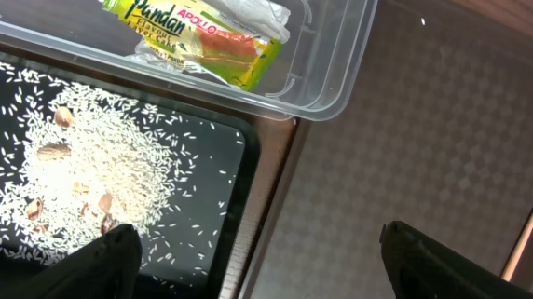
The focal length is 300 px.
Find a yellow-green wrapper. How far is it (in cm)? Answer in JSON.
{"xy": [191, 33], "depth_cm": 24.7}
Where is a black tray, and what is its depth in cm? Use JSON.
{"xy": [228, 155], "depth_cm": 28.9}
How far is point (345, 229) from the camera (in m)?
0.31
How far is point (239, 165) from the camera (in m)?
0.29
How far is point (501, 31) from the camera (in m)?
0.32
